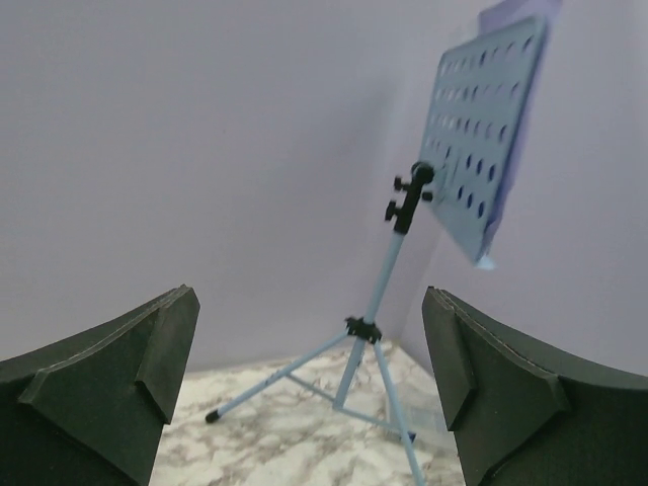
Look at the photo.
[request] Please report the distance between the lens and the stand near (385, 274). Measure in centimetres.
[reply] 66.3 cm
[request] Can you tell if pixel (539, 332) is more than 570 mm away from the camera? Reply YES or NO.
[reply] YES
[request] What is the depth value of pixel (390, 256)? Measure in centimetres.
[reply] 64.5 cm
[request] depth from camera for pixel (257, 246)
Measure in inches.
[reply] 30.6 in
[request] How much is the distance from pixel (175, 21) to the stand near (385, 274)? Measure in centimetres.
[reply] 48.8 cm
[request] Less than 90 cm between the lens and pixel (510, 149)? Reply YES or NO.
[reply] YES
